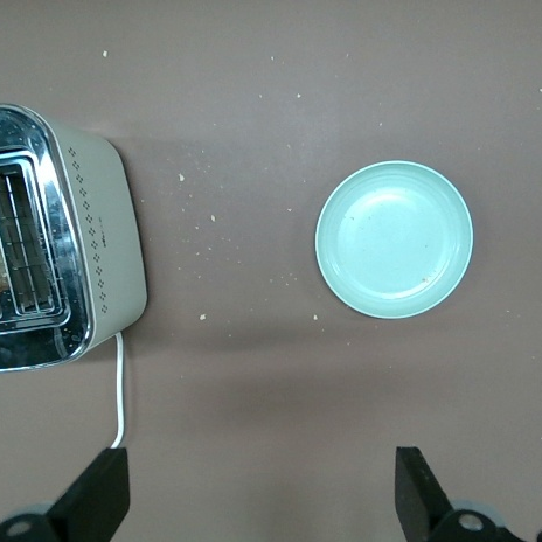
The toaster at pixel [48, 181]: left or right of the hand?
left
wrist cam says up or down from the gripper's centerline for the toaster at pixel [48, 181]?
up
